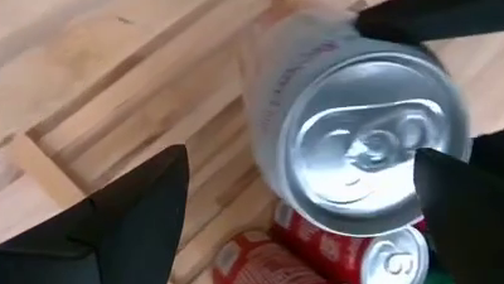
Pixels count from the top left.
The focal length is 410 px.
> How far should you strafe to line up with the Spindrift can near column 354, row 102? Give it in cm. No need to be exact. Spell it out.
Right: one centimetre
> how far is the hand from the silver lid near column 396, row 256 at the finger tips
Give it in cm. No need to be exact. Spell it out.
Eighteen centimetres
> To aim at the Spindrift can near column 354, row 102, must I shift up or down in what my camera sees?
Up
